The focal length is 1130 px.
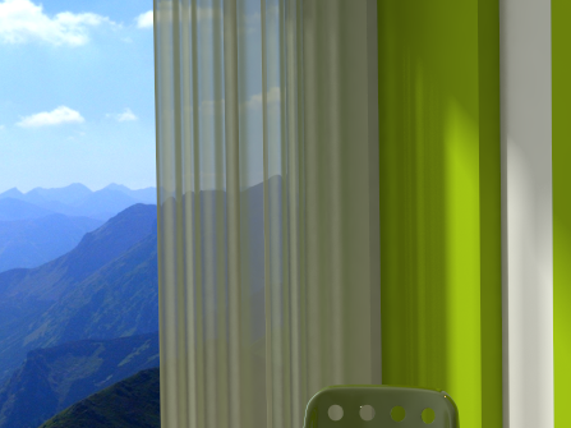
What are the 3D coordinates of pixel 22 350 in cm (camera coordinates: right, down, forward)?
(-254, 132, 1084)

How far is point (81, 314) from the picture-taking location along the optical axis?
10949 mm

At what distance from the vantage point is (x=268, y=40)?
5.15 metres

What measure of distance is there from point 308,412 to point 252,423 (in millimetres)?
1813

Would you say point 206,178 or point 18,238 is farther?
point 18,238

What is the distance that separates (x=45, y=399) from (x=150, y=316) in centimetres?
129

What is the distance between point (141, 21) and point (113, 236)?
6.91 ft

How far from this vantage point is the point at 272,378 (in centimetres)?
513

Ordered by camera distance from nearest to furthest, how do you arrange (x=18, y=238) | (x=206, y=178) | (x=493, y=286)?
(x=493, y=286) → (x=206, y=178) → (x=18, y=238)

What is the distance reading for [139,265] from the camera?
36.1 ft

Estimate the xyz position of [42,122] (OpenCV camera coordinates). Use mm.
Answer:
(-2340, -884, 10920)

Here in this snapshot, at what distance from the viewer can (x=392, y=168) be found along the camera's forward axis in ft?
17.5

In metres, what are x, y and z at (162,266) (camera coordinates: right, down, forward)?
(-0.54, 0.23, 4.96)

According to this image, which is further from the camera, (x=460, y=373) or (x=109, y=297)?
(x=109, y=297)

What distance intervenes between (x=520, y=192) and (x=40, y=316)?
7225 mm

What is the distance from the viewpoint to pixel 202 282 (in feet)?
16.5

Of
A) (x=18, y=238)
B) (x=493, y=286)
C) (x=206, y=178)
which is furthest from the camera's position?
(x=18, y=238)

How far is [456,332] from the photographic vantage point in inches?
189

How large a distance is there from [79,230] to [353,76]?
20.3ft

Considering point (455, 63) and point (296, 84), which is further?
point (296, 84)

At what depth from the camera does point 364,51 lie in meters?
5.28

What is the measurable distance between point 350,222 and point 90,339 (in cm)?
621

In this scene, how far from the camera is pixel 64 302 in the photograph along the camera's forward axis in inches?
430
